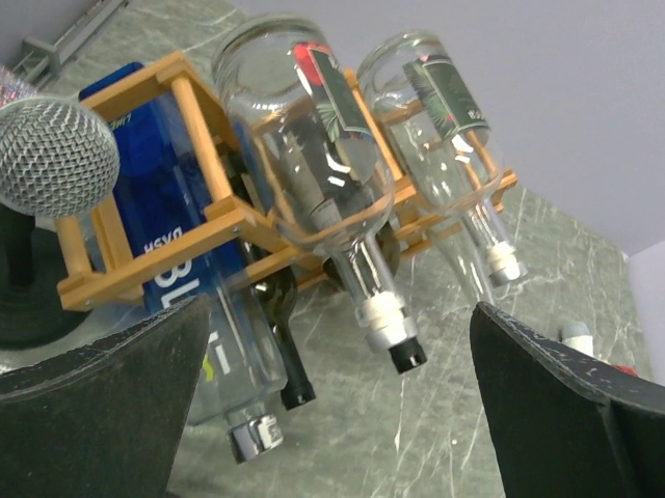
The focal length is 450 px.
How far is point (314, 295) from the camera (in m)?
0.558
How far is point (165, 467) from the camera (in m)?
0.116
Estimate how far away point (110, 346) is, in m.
0.097
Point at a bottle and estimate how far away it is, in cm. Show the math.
Pixel: (311, 153)
Edges: (276, 218), (386, 168)
Size in the image = sqrt((386 - 276)^2 + (218 - 168)^2) = 121 px
Physical size: about 8.4 cm
Depth = focal length * physical size / size in the image = 450 * 8.4 / 121 = 31.2 cm
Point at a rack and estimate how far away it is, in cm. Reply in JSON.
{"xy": [94, 287], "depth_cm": 27.4}
